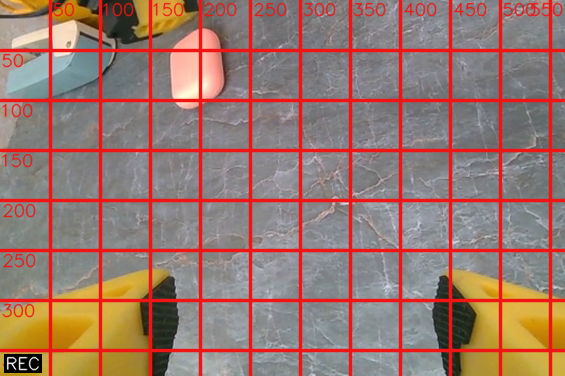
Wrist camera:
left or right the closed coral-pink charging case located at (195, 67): left
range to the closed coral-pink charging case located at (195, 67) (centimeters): 31.0
